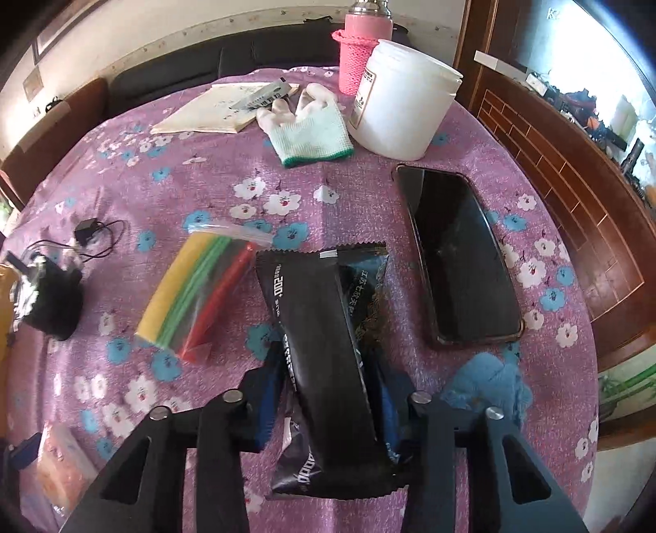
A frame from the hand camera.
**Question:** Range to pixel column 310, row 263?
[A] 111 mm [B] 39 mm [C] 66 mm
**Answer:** [A]

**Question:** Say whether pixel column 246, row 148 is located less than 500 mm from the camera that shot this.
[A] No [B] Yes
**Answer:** [B]

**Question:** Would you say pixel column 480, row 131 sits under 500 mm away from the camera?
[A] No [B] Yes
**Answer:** [B]

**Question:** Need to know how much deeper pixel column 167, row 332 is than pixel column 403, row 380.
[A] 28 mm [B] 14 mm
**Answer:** [A]

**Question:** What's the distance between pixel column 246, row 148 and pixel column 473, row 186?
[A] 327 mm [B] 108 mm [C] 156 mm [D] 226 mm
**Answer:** [D]

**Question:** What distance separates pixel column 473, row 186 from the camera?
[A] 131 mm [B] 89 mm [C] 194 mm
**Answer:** [C]

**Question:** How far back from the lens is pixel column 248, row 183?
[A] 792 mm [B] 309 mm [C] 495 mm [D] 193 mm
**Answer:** [D]

